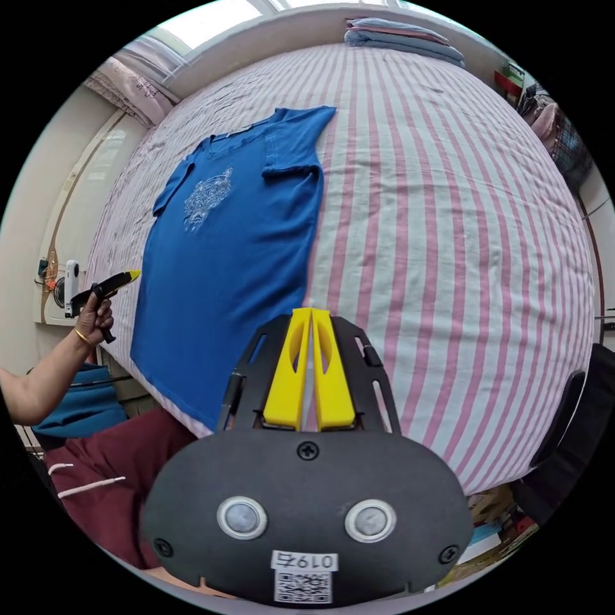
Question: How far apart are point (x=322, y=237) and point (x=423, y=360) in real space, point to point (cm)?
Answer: ~21.6 cm

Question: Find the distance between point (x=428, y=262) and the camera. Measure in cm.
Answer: ~19.7 cm

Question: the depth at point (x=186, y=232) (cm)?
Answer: ~33.5 cm

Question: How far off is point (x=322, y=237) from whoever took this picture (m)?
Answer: ~0.246 m

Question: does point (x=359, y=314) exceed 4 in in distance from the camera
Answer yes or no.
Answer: Yes

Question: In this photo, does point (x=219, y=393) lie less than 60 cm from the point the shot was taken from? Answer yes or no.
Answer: Yes

